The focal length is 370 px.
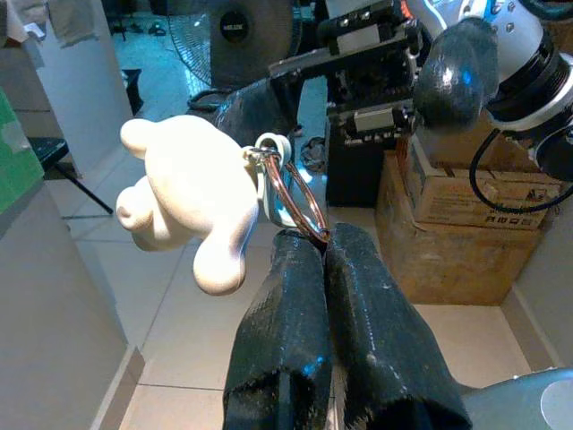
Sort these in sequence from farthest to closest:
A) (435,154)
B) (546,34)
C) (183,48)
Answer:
(183,48), (435,154), (546,34)

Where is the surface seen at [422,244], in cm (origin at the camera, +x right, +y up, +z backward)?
(34.6, -7.6, -95.6)

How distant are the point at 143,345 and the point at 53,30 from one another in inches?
47.90

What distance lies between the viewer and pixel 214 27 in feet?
3.56

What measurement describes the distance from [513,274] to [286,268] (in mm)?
1137

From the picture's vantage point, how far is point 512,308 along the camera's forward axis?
1031 millimetres

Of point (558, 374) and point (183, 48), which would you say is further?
point (183, 48)

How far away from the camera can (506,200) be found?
0.88m

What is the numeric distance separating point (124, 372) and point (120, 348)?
0.186ft

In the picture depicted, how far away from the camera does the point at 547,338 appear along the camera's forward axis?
0.92 meters

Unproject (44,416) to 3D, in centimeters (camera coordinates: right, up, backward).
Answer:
(-44.7, -36.3, -65.0)

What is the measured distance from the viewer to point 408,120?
0.574 feet

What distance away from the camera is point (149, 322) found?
1018 mm

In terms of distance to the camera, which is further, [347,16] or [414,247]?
[414,247]

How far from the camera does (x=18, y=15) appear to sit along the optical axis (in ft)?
3.91

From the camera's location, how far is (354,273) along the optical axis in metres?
0.07

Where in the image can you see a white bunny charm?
(183, 198)
